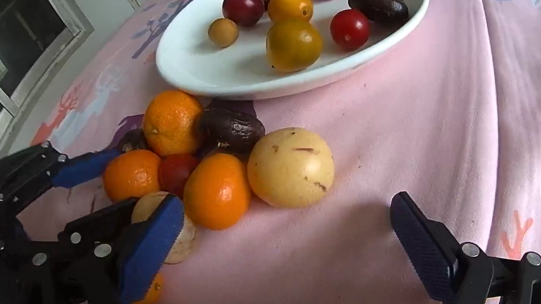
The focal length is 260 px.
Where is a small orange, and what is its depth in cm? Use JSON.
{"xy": [217, 196], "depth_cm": 11.9}
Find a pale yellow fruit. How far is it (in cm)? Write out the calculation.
Position in the image: (289, 161)
Edge pixels: (248, 167), (334, 167)
Apparent span = 334 - 248 = 86 px
Physical span ≈ 4.1 cm
Depth = focal length * physical span / apparent span = 260 * 4.1 / 86 = 12.4 cm
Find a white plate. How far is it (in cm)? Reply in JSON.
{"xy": [238, 71], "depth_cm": 20.3}
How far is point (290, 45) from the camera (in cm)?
15.8
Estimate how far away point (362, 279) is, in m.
0.097
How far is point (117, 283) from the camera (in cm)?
5.5
